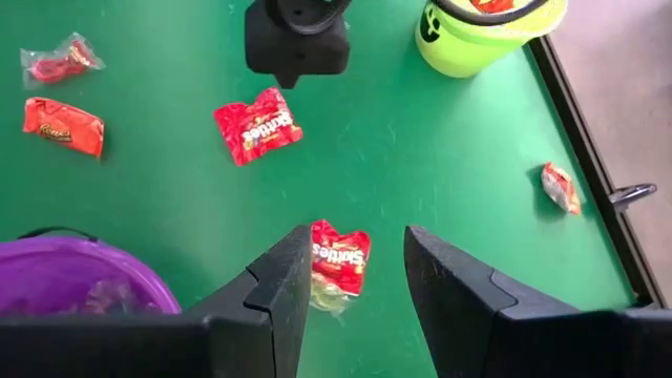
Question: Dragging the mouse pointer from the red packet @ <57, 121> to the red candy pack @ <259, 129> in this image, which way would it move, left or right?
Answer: right

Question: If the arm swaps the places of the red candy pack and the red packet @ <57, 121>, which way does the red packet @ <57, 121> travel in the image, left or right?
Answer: right

